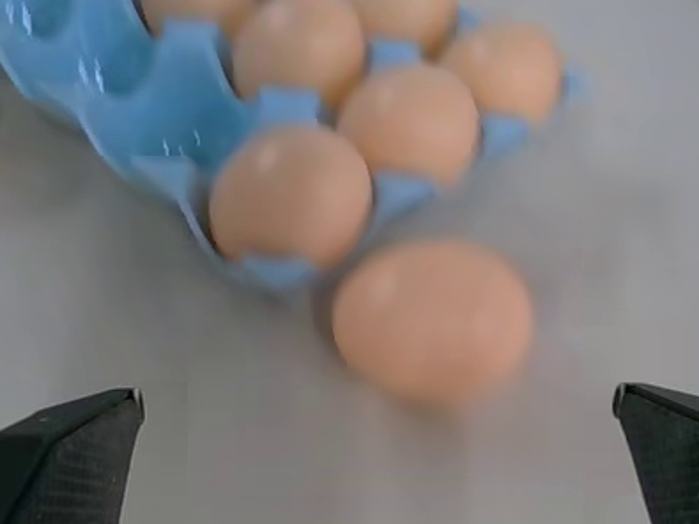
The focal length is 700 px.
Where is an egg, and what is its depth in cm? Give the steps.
Position in the image: (432, 317)
Edge pixels: (330, 323), (533, 323)
Span in pixels = 533 - 330 = 203 px
Actual span ≈ 5.5 cm
Depth = focal length · actual span / span in pixels = 700 · 5.5 / 203 = 19.0 cm
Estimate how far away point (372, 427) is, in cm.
18.4
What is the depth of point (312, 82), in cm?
23.2
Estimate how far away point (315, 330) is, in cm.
20.7
